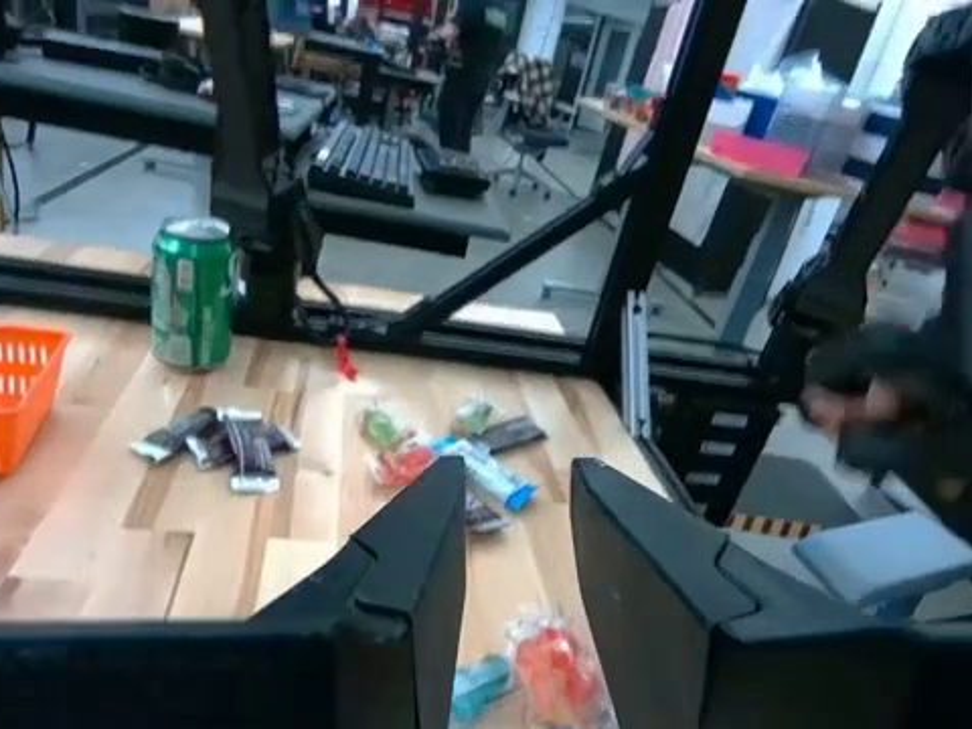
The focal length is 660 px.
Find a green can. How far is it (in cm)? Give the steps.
Location: (193, 241)
Endpoints: (192, 219), (192, 369)
Size in pixels = 369 − 219 = 150 px
Physical size ≈ 12.5 cm
Depth = focal length × physical size ÷ size in pixels = 660 × 12.5 ÷ 150 = 55.0 cm
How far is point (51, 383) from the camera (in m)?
0.452
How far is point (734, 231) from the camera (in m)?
3.580
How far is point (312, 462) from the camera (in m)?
0.489
